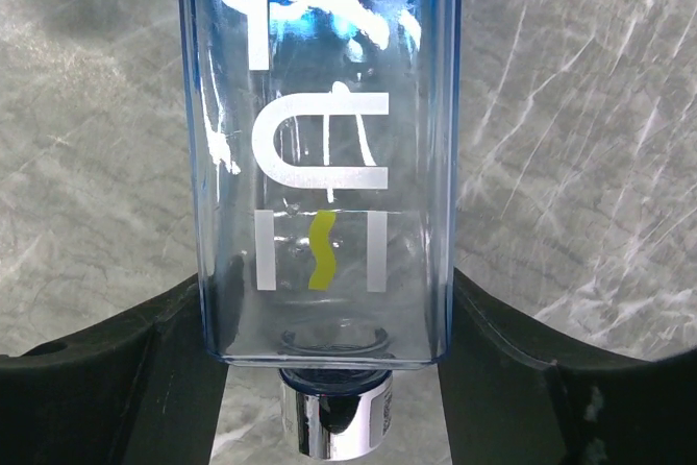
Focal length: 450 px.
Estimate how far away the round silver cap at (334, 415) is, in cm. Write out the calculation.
Actual size ≈ 3.0 cm
Edge pixels: (282, 415), (390, 415)
Apparent size = 390 − 282 = 108 px
Distance from the camera = focal length × actual size ÷ apparent size = 450 × 3.0 ÷ 108 = 12.5 cm
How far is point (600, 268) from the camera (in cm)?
19.8
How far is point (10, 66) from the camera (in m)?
0.139
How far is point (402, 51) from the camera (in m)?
0.093
